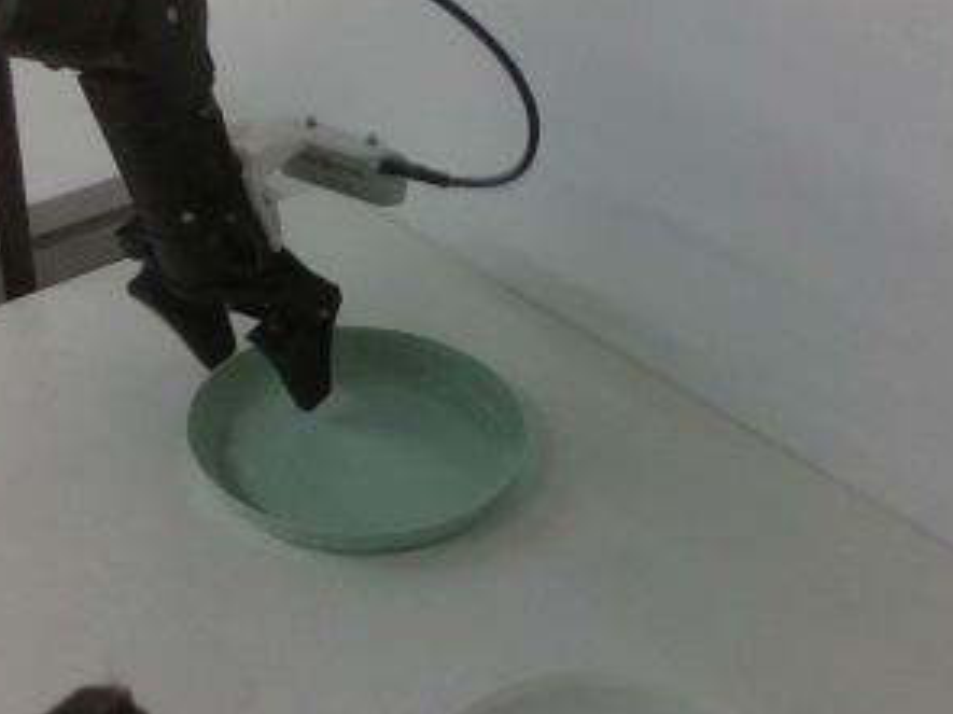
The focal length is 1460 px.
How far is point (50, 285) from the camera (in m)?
0.998
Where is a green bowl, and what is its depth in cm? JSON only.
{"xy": [363, 476], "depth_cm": 78.0}
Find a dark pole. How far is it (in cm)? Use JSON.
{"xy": [11, 218], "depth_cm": 87.8}
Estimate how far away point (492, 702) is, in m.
0.647
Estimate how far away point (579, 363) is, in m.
0.881
